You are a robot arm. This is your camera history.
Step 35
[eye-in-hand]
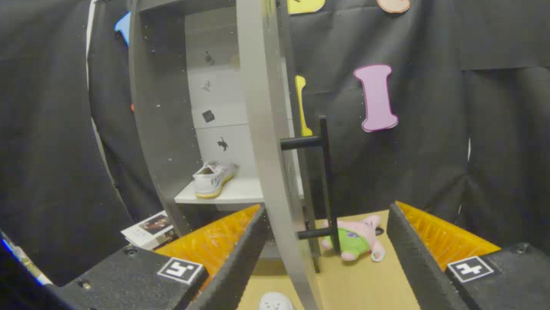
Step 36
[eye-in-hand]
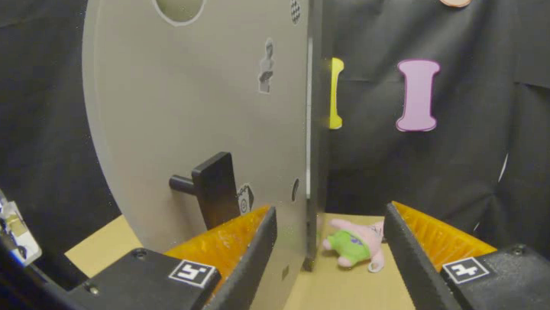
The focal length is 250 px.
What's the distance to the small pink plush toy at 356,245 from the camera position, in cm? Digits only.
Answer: 65.5
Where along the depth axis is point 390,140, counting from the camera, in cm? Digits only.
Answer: 86.5
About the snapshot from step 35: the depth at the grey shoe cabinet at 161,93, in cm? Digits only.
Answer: 60.1
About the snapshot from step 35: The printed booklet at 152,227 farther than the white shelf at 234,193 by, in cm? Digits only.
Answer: 23.9
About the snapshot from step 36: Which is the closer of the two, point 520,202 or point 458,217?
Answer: point 520,202
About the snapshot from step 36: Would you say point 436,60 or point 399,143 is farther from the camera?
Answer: point 399,143
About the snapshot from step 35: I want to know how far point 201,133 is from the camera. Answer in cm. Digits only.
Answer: 80.0
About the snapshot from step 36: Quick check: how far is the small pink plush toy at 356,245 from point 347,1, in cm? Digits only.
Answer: 94.2
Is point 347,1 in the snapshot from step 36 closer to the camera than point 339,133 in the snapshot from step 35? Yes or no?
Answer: yes
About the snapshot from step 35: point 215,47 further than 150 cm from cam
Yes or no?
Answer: no
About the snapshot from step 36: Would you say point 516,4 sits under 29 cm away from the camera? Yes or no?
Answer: no
